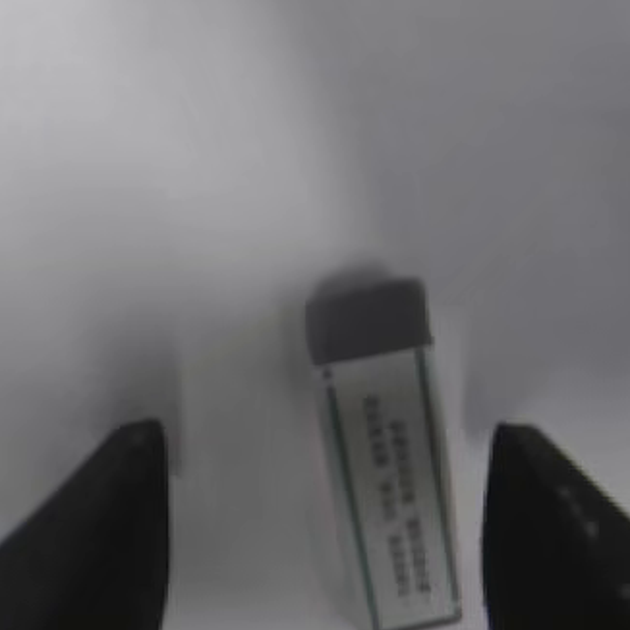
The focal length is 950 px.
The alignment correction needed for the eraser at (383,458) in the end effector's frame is 0.008 metres to the right and 0.001 metres up.
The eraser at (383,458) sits 0.132 metres from the camera.
